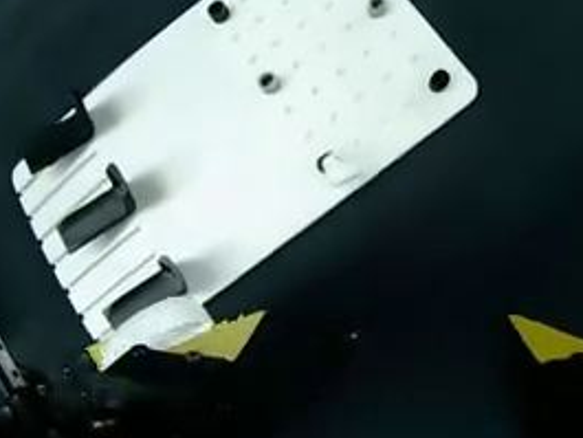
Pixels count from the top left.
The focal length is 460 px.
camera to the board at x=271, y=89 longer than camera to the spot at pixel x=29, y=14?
no
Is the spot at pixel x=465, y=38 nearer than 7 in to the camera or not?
no
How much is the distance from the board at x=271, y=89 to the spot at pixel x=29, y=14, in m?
about 0.237 m
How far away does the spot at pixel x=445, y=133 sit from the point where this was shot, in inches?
about 10.3 in
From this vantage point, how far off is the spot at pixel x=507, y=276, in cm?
about 25.6 cm
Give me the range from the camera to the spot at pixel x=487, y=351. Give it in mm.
about 259 mm
